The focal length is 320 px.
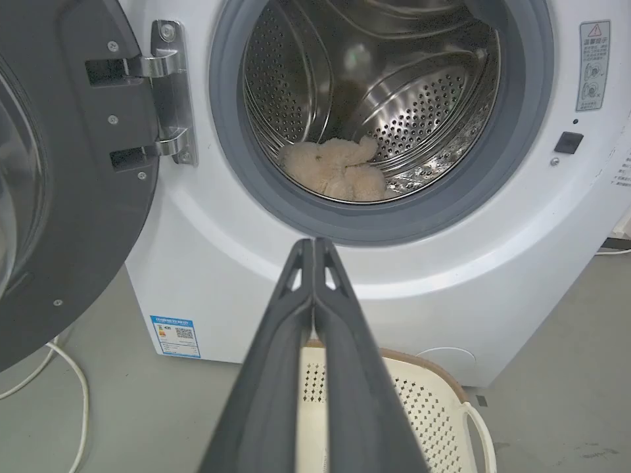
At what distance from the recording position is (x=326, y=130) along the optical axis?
0.717 m

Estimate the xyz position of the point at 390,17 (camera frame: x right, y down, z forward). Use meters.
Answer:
(0.140, -0.414, 0.584)

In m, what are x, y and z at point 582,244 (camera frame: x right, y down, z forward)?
(0.324, 0.010, 0.376)

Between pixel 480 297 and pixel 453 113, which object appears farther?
pixel 453 113

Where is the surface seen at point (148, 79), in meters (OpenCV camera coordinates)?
(-0.153, -0.143, 0.288)

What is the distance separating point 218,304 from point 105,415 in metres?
0.279

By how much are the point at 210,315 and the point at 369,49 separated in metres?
0.576

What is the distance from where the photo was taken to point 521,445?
0.541m

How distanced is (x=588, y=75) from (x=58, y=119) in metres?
0.467

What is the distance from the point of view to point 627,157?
12.17 inches

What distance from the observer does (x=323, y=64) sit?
0.641 meters

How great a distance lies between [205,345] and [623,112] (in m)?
0.638

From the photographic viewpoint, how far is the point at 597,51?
0.273m

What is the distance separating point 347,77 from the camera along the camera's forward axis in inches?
25.76

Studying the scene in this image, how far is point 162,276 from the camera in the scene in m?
0.463

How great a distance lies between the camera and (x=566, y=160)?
1.104 ft

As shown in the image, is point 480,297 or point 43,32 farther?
point 480,297

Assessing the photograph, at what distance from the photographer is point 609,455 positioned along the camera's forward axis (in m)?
0.532

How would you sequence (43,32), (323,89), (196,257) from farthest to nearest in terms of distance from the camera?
(323,89), (196,257), (43,32)

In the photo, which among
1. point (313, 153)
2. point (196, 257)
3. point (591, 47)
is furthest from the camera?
point (313, 153)

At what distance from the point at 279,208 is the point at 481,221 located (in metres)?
0.252

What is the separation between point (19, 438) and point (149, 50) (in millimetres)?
609
